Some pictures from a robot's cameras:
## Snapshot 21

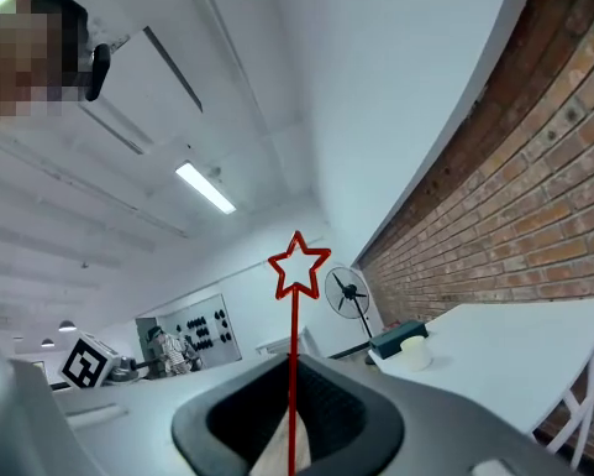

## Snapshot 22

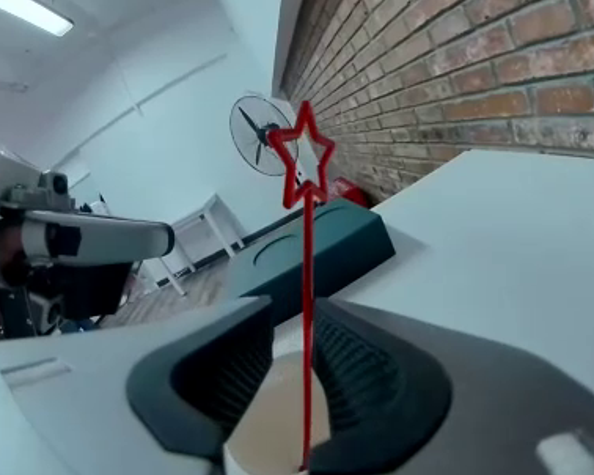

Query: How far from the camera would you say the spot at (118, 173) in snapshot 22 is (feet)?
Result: About 7.9 feet.
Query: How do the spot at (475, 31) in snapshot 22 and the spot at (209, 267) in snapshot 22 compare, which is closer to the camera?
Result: The spot at (475, 31) in snapshot 22 is nearer the lens.
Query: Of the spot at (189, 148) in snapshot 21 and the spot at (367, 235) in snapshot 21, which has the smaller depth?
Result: The spot at (367, 235) in snapshot 21 sits closer.
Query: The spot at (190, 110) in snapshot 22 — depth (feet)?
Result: Maybe 7.4 feet.
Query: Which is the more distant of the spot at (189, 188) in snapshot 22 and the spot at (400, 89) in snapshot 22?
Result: I think the spot at (189, 188) in snapshot 22.
